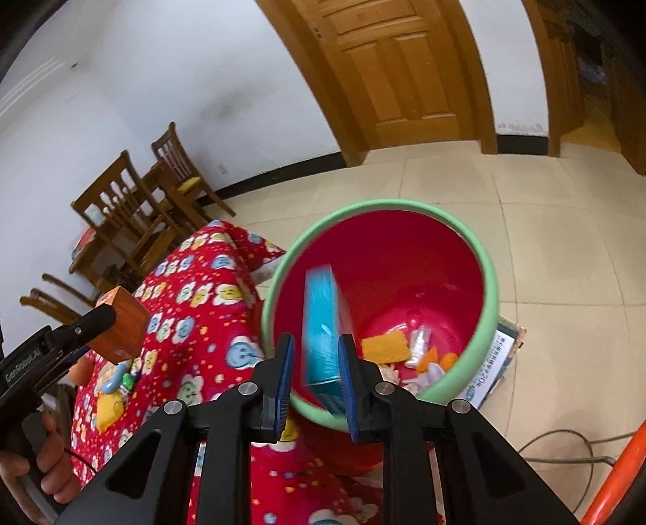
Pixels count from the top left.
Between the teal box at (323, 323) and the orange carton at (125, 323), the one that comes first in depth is the teal box.
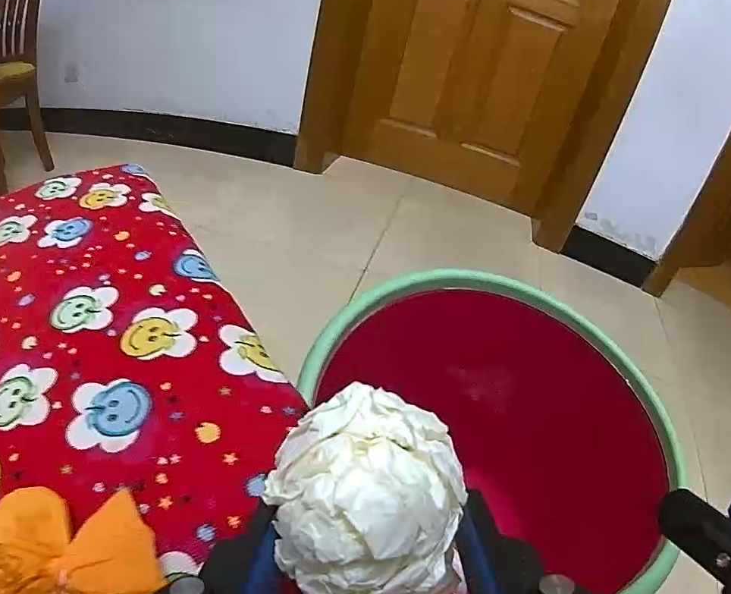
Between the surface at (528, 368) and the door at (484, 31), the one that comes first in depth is the surface at (528, 368).
